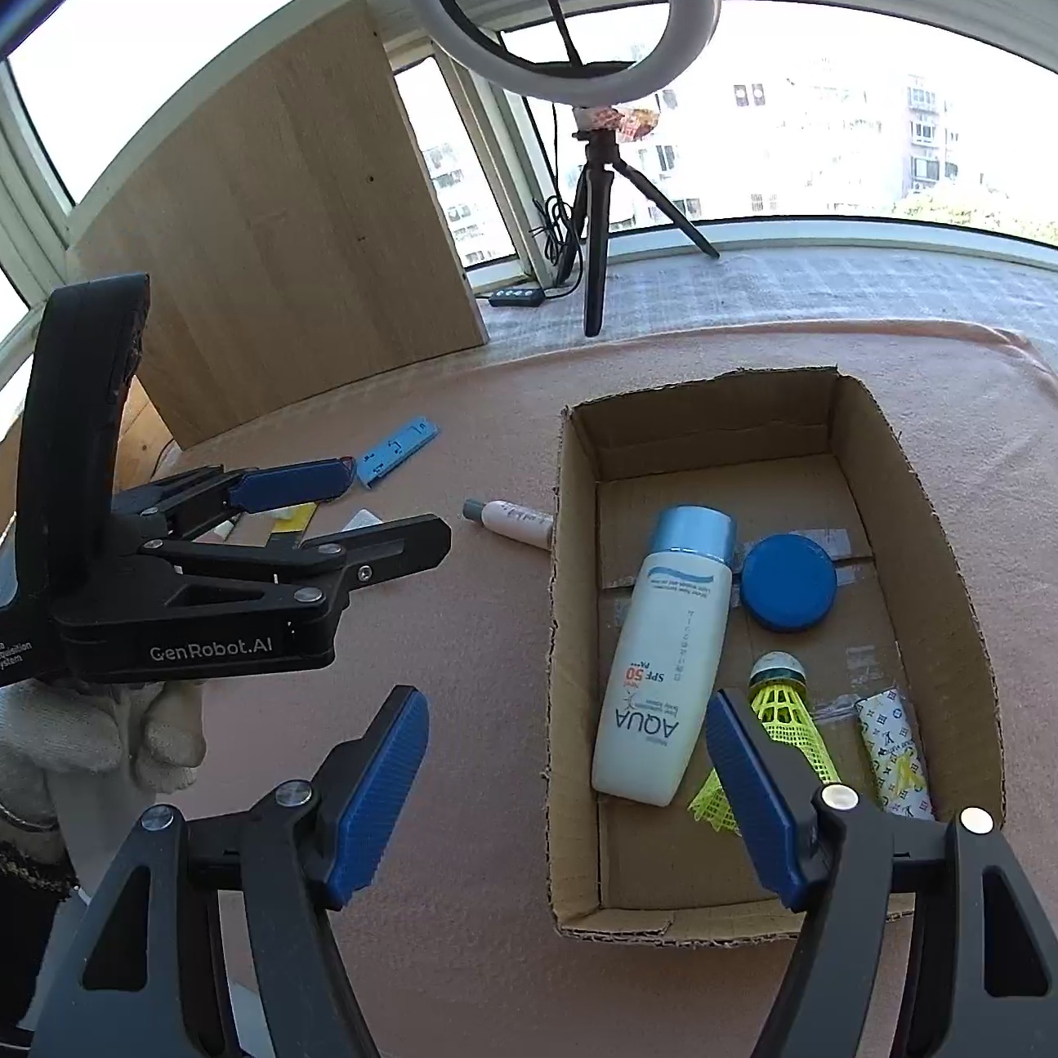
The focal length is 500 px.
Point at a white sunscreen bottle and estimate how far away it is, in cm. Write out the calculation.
Location: (663, 673)
Edge pixels: (618, 641), (718, 666)
Size in pixels = √((718 − 618)² + (666 − 641)²) = 103 px
Actual size ≈ 4.7 cm
Distance = focal length × actual size / size in pixels = 500 × 4.7 / 103 = 22.8 cm
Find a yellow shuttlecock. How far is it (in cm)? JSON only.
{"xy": [795, 729], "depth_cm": 17.0}
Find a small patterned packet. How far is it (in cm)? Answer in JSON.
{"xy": [899, 752], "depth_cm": 17.0}
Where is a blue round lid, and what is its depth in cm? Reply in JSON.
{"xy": [791, 582], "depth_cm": 22.9}
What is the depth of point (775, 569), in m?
0.235
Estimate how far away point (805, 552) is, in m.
0.233
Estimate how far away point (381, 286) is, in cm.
42.8
